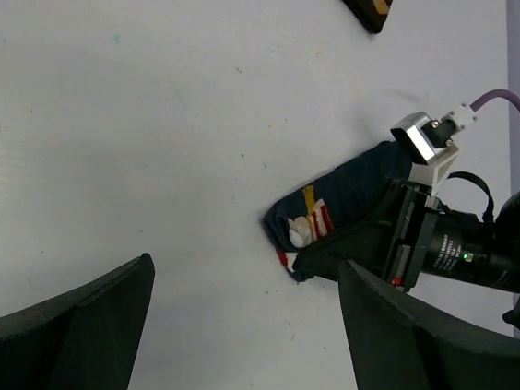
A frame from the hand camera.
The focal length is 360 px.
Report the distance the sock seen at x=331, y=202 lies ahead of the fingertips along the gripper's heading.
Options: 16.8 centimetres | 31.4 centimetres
16.8 centimetres
